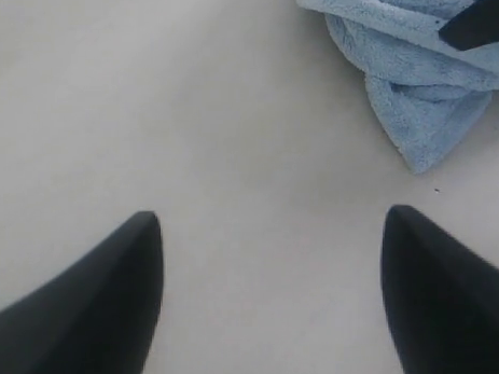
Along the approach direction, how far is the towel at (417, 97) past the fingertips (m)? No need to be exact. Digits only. 0.24
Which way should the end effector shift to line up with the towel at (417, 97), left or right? right
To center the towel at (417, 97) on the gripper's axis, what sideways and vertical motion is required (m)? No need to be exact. right: 0.09, then down: 0.03
